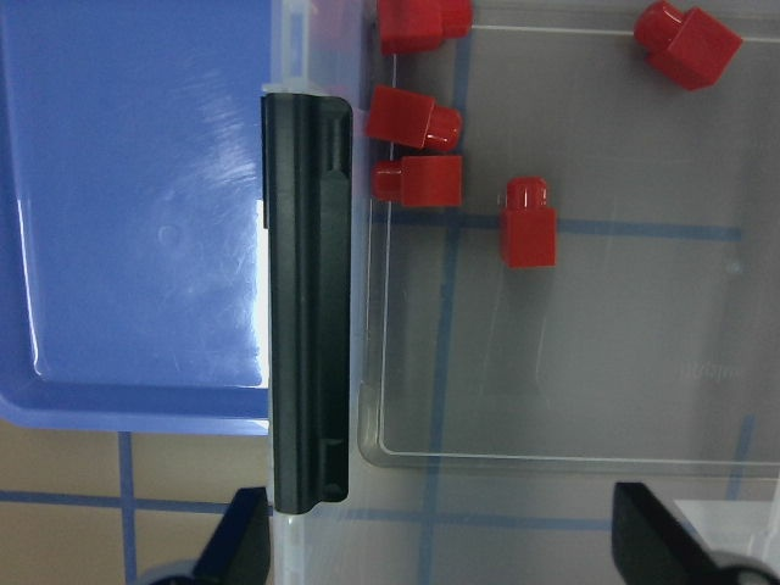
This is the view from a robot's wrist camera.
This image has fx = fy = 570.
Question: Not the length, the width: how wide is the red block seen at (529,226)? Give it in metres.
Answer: 0.034 metres

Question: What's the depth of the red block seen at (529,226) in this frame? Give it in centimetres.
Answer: 35.6 centimetres

